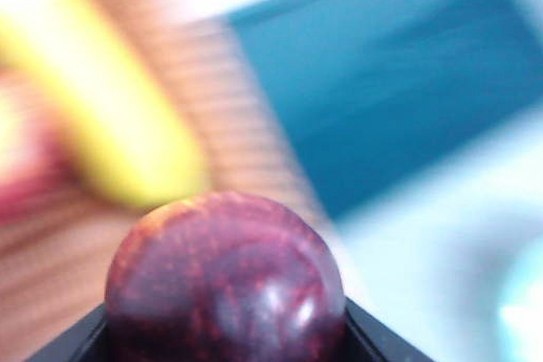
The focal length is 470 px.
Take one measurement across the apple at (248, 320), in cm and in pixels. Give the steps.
Physical span ≈ 4.9 cm
Opposite edges: (107, 320), (343, 320)
Span in the image = 343 − 107 = 236 px
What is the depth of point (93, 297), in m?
0.257
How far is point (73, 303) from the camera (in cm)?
25.4
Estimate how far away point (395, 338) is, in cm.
9.7
